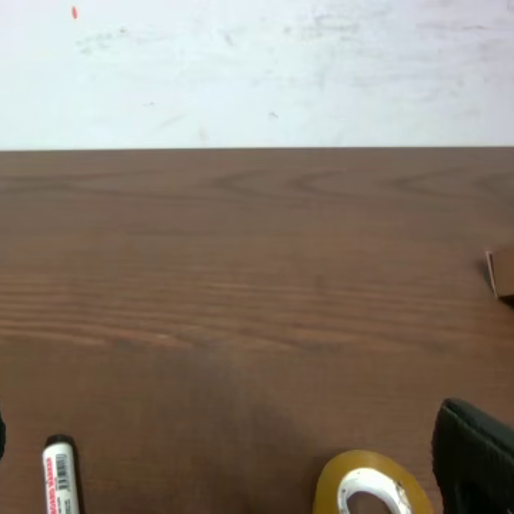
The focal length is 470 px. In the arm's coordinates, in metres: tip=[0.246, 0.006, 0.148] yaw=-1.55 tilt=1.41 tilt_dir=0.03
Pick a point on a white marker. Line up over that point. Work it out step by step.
White marker: at (59, 456)
Spot straight below the gripper: below the picture
Error right in the picture: about -0.088 m
Error up in the picture: about 0.084 m
Picture right, in the arm's axes = (cos(yaw), sin(yaw)) = (cos(-1.55), sin(-1.55)) = (0.021, -1.000)
Picture up, in the arm's axes = (-sin(yaw), cos(yaw)) = (1.000, 0.021)
Move = error right * picture right + error up * picture up = -0.088 * (0.021, -1.000) + 0.084 * (1.000, 0.021) = (0.082, 0.090) m
New position = tip + move = (0.246, 0.006) + (0.082, 0.090) = (0.328, 0.096) m
Length of the move = sqrt(0.082^2 + 0.090^2) = 0.122 m
Lined up to begin with (within 0.02 m)? 0.122 >= 0.02, so no
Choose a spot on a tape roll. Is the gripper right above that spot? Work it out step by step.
Tape roll: at (360, 471)
Spot straight below the gripper: below the picture
Error right in the picture: about 0.069 m
Error up in the picture: about 0.070 m
Picture right, in the arm's axes = (cos(yaw), sin(yaw)) = (cos(-1.55), sin(-1.55)) = (0.021, -1.000)
Picture up, in the arm's axes = (-sin(yaw), cos(yaw)) = (1.000, 0.021)
Move = error right * picture right + error up * picture up = 0.069 * (0.021, -1.000) + 0.070 * (1.000, 0.021) = (0.071, -0.068) m
New position = tip + move = (0.246, 0.006) + (0.071, -0.068) = (0.317, -0.062) m
Length of the move = sqrt(0.071^2 + (-0.068)^2) = 0.098 m
Lined up (within 0.02 m)? 0.098 >= 0.02, so no
